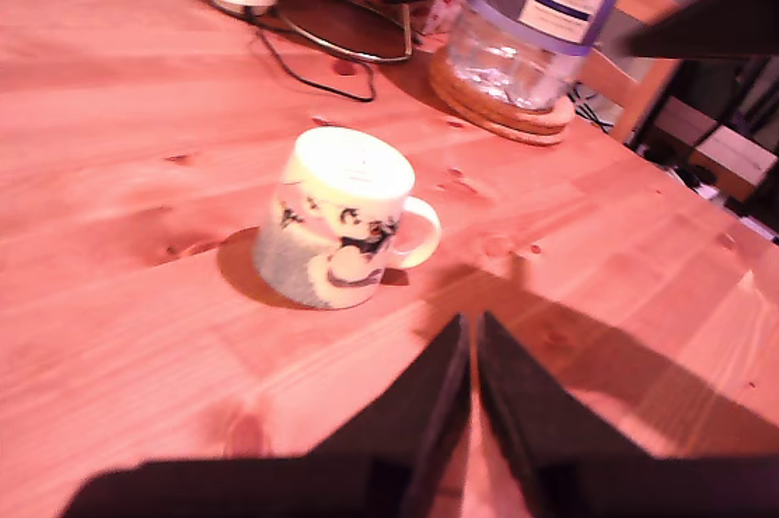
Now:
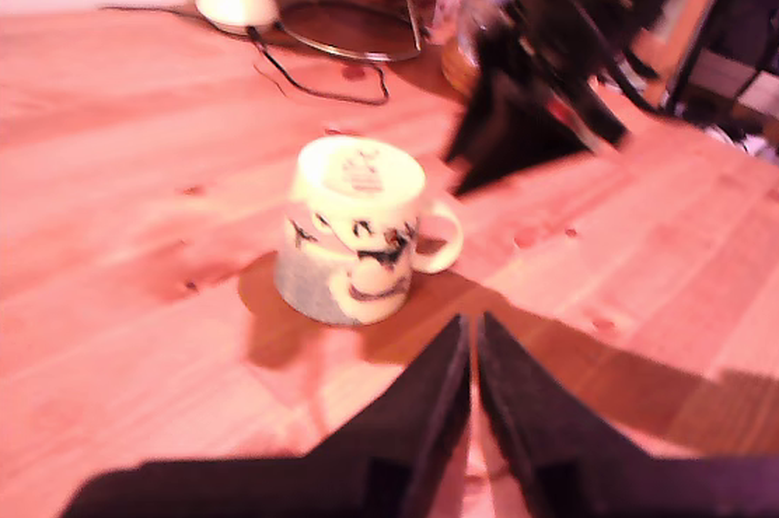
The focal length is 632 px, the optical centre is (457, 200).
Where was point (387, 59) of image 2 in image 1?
[377, 58]
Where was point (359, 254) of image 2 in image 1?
[342, 240]
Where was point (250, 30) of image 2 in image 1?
[246, 10]
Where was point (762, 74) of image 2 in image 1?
[722, 128]
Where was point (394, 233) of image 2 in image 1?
[378, 225]
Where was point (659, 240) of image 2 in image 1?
[615, 267]
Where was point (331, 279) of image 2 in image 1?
[311, 261]
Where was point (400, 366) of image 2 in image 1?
[366, 352]
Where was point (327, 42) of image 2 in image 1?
[320, 34]
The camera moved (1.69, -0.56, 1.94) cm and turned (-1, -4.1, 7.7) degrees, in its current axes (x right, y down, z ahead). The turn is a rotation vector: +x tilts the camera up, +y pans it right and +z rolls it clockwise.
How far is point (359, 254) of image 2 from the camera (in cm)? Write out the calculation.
In image 1: (342, 240)
Lens distortion: small
Corrected for the turn = (342, 240) rotated by (1, 4.1, -7.7) degrees = (394, 240)
Disparity in x = 394 - 359 = 35 px
Pixels from centre = 394 - 457 = -63 px
Depth = (focal length * move right - pixels from centre * move ahead) / disparity = (632 * 1.69 - (-63) * 1.94) / 35 = (1068.08 - (-122.22)) / 35 = 1190.3 / 35 = 34.0 cm
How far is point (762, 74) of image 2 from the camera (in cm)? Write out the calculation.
In image 1: (722, 128)
Lens distortion: small
Corrected for the turn = (722, 128) rotated by (1, 4.1, -7.7) degrees = (764, 75)
Disparity in x = 764 - 762 = 2 px, too small to triangulate
Depth ≈ 200.1 cm
